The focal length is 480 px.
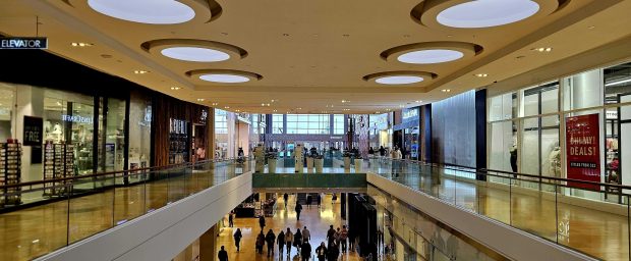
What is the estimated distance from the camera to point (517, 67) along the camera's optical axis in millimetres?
11234

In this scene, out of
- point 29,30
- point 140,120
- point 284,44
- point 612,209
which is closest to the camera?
point 612,209

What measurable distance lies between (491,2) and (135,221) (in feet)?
20.6

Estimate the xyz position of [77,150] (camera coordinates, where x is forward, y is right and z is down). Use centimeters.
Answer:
(1291, -644, 54)

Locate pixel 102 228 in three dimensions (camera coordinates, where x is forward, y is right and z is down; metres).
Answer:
(6.01, -2.69, 1.24)

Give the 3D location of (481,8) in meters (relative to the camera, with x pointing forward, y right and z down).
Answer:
(7.66, 2.68, -1.96)

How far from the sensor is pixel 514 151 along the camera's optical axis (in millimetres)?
15031

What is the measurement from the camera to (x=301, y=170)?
21.0m

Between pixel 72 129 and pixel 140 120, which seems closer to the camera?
pixel 72 129

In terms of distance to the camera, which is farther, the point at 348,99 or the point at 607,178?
the point at 348,99

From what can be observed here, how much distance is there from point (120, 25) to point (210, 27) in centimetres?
152

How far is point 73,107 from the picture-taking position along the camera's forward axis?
501 inches

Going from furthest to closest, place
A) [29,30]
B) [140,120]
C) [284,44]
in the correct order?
[140,120] → [284,44] → [29,30]

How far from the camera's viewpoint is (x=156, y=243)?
7773 mm

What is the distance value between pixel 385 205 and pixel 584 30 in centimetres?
1032

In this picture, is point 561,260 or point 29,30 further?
point 29,30

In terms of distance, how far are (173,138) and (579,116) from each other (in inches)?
618

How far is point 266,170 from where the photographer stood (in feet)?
67.6

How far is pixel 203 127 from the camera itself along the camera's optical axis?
84.0ft

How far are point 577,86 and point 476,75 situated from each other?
2378 mm

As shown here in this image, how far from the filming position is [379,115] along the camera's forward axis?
143 feet

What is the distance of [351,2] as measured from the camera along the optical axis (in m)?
6.74

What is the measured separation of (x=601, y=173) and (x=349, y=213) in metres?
16.3
